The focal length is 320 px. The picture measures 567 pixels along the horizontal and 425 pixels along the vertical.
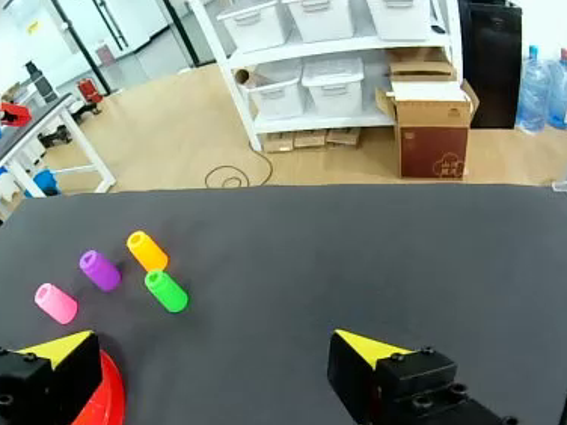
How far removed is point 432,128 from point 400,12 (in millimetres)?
484

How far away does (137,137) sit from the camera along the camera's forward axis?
7.930ft

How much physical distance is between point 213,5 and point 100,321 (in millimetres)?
1888

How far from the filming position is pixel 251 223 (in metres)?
0.402

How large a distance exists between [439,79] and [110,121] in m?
3.087

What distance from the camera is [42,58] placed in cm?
324.2

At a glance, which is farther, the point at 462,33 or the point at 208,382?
the point at 462,33

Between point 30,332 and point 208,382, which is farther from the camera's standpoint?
point 30,332

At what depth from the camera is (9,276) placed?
1.494 ft

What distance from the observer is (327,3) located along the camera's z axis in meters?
1.132

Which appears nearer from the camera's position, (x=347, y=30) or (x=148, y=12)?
(x=347, y=30)

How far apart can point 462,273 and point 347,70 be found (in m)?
1.380

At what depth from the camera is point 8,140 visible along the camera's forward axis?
1.129m

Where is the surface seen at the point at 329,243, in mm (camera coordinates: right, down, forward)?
(52, 34, 353)

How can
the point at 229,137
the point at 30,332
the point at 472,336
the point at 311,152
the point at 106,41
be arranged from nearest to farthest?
the point at 472,336 < the point at 30,332 < the point at 311,152 < the point at 229,137 < the point at 106,41

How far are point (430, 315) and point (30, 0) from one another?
5.137 meters

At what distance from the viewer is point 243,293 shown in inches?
13.15

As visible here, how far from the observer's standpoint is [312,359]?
26.8 cm

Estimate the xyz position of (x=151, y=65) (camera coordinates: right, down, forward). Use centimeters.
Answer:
(-163.9, -196.0, 359.8)

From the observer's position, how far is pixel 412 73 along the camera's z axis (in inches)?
48.27

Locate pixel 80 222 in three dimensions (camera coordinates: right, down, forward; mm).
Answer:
(-374, 16, 508)

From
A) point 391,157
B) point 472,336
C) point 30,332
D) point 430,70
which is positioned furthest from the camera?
point 391,157

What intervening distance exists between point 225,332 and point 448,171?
4.369 ft
